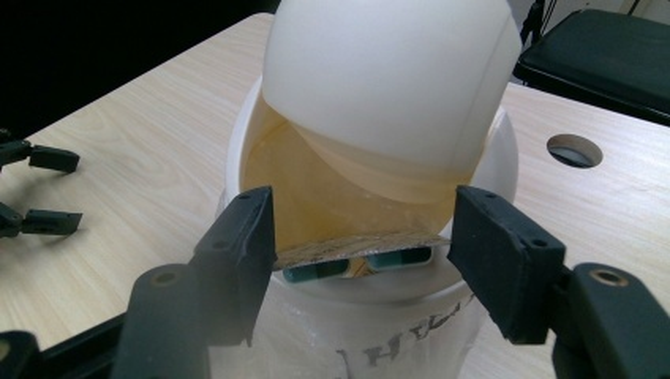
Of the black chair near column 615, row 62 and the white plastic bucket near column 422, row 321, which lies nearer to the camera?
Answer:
the white plastic bucket
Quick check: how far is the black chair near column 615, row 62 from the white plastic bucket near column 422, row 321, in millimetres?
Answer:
approx. 1010 millimeters
